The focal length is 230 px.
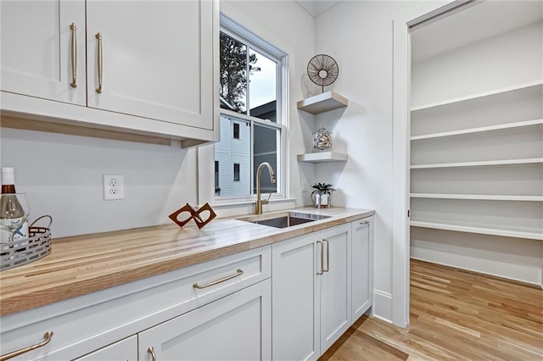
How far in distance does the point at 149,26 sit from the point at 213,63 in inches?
12.4

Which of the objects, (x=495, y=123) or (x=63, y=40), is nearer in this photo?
(x=63, y=40)

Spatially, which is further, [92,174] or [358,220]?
[358,220]

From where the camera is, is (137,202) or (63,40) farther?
(137,202)

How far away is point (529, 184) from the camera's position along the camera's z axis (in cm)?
250

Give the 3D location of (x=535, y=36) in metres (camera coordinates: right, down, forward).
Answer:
(2.87, -1.56, 2.50)

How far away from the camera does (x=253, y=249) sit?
1009 millimetres

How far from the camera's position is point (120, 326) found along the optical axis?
647 mm

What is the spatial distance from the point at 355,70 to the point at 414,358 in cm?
230

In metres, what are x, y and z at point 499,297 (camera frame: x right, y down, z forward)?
(2.25, 1.16, 2.27)

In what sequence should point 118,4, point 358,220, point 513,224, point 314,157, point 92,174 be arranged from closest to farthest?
point 118,4, point 92,174, point 358,220, point 314,157, point 513,224

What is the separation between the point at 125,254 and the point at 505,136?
3.75 metres

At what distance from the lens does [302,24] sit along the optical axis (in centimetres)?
235

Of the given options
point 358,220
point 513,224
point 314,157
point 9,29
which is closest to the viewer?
point 9,29

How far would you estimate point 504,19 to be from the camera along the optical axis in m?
2.47

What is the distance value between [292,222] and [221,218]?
65 centimetres

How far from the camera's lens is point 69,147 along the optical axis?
1.03 m

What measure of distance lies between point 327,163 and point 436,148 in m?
1.83

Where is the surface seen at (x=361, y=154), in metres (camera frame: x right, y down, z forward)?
(0.83, -0.24, 2.12)

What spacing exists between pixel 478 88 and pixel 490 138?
651 millimetres

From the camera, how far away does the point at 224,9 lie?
1.64 meters

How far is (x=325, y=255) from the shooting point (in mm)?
1430

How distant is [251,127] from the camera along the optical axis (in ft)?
6.37
